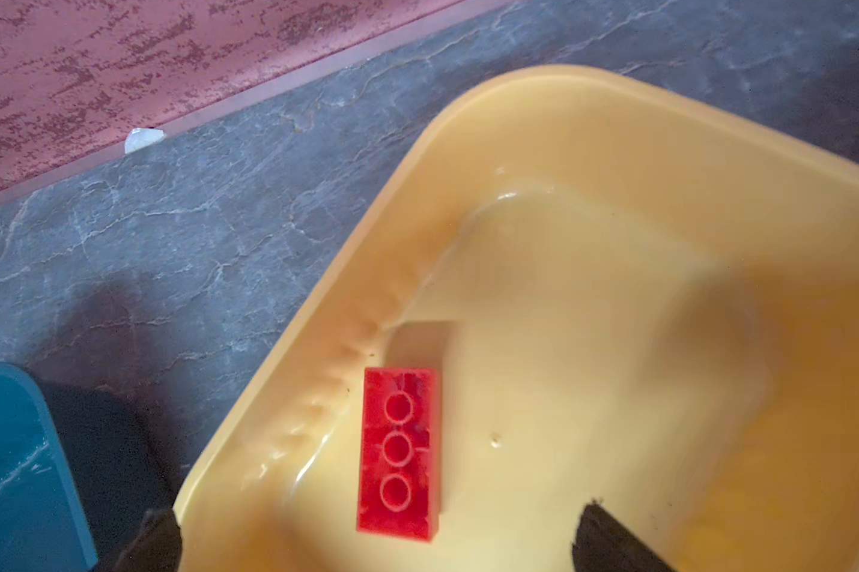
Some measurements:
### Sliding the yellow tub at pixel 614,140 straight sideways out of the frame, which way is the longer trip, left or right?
left

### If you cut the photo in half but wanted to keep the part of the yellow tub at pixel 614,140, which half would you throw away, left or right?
left

